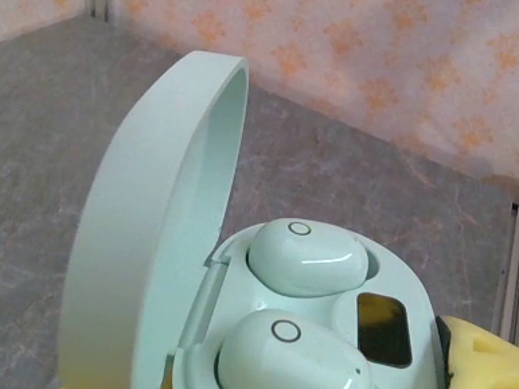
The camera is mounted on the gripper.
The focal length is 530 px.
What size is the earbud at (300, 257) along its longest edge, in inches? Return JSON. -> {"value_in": 0.8}
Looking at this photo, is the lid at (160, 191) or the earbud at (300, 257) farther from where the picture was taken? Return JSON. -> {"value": "earbud"}
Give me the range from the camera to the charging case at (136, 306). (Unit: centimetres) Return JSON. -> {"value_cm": 5.6}
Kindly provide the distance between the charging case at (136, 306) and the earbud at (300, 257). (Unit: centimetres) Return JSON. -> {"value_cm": 3.7}
